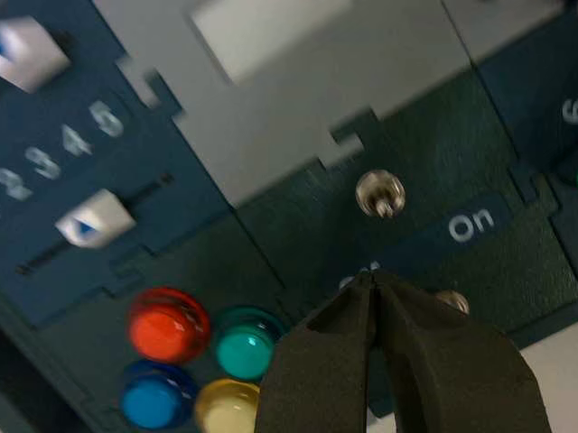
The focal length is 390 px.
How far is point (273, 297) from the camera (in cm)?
15.3
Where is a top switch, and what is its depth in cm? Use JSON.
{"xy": [16, 49], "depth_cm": 11.8}
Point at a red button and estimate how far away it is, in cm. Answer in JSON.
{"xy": [168, 316], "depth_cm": 14.7}
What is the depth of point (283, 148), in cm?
13.9
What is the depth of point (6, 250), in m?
0.149
